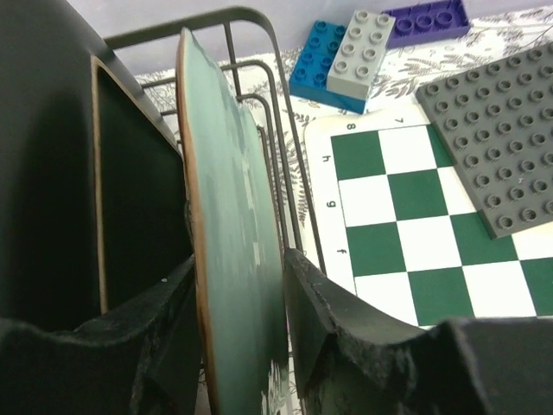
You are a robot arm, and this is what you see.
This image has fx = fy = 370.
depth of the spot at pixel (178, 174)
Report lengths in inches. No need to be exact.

9 inches

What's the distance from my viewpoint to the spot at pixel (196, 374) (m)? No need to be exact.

0.10 metres

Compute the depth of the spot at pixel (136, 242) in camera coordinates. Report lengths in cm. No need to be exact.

15 centimetres

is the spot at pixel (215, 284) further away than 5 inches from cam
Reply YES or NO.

NO

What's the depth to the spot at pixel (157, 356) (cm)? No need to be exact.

6 centimetres

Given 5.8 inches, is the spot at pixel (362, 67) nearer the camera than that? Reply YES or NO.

NO

